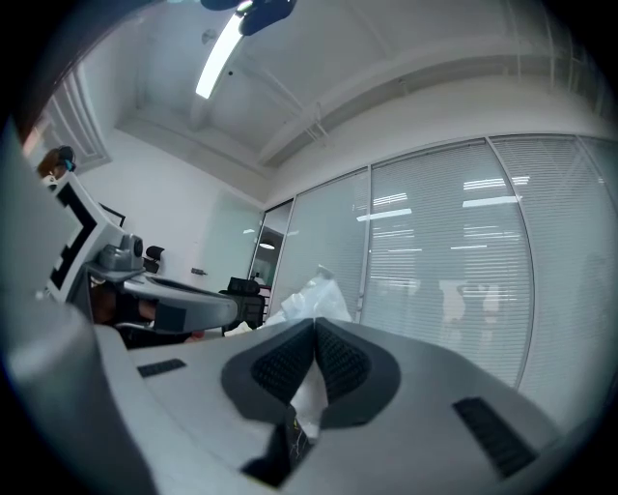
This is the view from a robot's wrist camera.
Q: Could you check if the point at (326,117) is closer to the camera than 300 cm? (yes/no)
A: Yes.
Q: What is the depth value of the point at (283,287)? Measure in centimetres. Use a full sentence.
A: The range from the camera to the point at (283,287) is 157.3 cm.
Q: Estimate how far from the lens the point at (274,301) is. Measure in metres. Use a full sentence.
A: The z-distance from the camera to the point at (274,301) is 1.611 m.
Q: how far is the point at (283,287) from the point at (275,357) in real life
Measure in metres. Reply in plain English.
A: Straight-line distance, the point at (275,357) to the point at (283,287): 1.594 m.
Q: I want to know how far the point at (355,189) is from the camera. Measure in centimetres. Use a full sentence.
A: The estimated depth of the point at (355,189) from the camera is 129.9 cm.
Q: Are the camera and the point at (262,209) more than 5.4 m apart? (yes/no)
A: No.
